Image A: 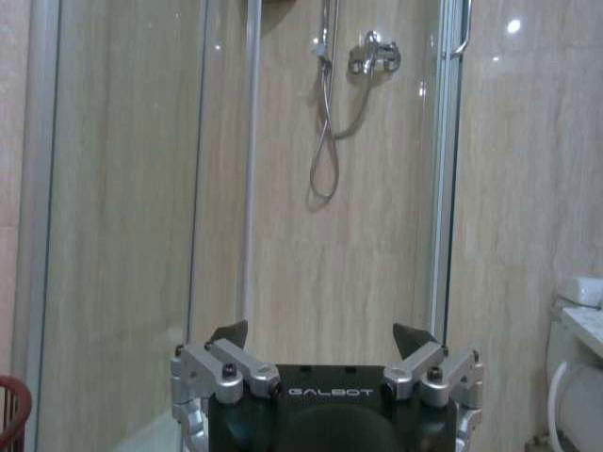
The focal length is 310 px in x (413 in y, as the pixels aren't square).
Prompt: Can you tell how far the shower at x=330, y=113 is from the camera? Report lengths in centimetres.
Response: ~126.9 cm.

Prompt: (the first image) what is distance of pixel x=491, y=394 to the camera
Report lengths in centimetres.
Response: ~100.6 cm.

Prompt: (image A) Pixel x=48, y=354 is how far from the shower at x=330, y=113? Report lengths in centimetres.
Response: ~105.2 cm.

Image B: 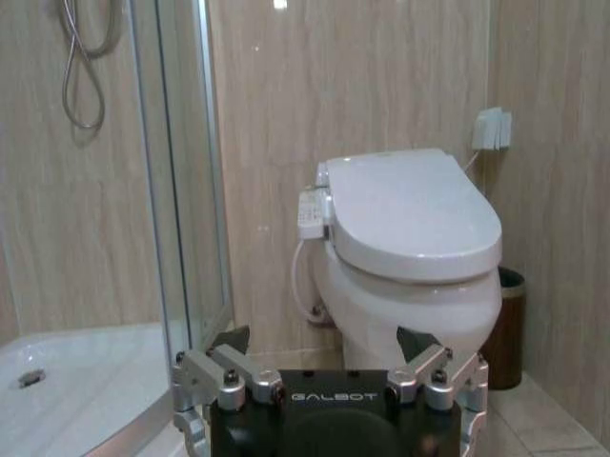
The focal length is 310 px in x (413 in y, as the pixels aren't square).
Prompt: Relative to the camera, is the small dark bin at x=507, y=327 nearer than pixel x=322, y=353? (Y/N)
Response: Y.

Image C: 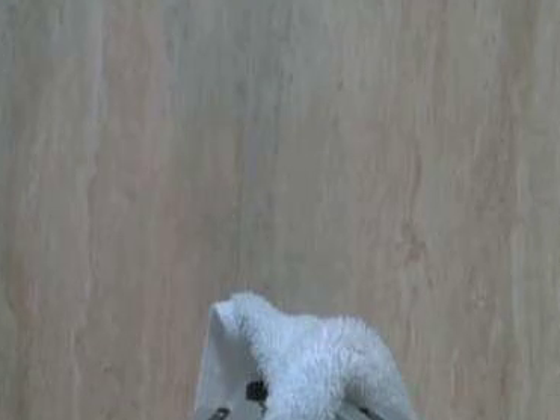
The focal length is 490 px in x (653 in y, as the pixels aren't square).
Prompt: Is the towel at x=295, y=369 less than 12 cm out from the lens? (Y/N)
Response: N.

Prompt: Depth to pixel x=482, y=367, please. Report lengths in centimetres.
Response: ~31.5 cm.

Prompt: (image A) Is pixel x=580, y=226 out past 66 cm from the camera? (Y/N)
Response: Y.

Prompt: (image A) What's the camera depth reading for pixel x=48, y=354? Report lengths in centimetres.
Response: ~61.6 cm.

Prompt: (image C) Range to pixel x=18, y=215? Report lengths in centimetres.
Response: ~32.7 cm.

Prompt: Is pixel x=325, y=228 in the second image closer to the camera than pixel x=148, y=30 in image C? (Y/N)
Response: N.

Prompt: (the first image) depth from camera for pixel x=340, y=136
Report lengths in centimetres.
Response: ~125.5 cm.

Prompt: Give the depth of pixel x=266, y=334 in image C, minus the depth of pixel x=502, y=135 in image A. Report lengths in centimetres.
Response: -92.1 cm.

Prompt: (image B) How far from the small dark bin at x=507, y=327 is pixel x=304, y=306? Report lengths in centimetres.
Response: ~69.2 cm.

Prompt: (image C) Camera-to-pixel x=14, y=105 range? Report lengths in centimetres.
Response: ~33.1 cm.

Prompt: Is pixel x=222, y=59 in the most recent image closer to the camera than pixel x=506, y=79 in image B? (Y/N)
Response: Y.

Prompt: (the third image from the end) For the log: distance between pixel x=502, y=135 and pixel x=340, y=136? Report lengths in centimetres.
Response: ~58.9 cm.

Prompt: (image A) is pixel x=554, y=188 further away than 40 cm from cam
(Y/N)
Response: Y.

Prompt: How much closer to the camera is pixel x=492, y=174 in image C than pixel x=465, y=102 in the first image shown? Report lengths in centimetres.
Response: 79.6 cm.

